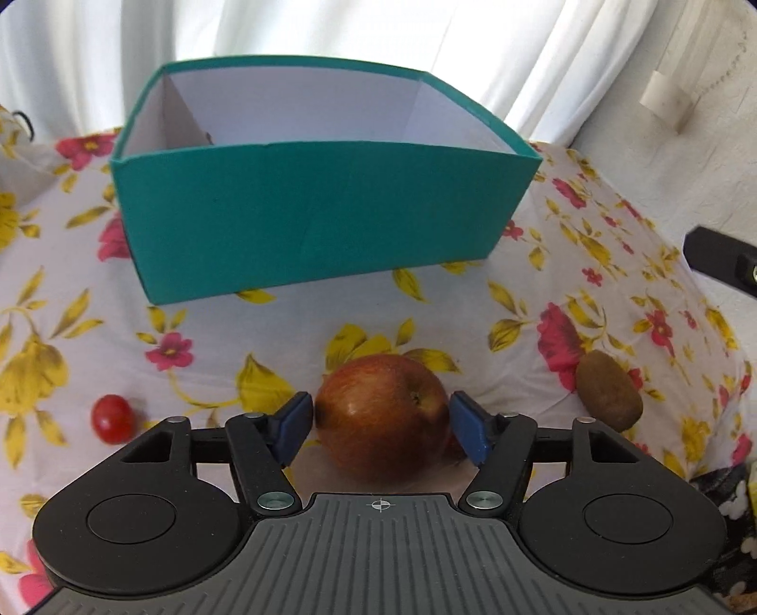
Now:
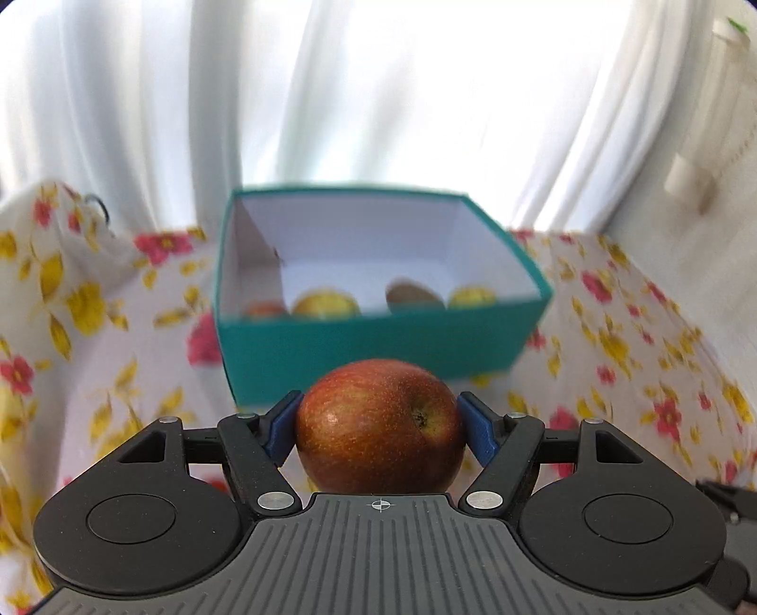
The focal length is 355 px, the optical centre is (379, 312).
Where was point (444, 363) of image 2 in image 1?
[413, 236]
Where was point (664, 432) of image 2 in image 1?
[659, 344]
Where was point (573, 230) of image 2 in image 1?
[539, 140]
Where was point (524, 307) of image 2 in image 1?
[504, 166]
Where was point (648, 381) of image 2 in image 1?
[635, 289]
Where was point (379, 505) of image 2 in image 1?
on the gripper
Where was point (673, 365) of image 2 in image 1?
[656, 278]
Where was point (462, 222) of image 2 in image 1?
[425, 102]
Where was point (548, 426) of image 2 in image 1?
[539, 323]
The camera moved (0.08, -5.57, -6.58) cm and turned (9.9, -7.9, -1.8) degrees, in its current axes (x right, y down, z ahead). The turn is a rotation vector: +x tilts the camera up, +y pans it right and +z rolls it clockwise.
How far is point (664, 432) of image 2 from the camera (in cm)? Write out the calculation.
Same point in image 1: (659, 344)
Lens distortion: too large to triangulate
Depth ≈ 32.2 cm
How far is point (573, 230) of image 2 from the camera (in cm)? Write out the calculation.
Same point in image 1: (539, 140)
Lens distortion: too large to triangulate
Depth ≈ 68.5 cm
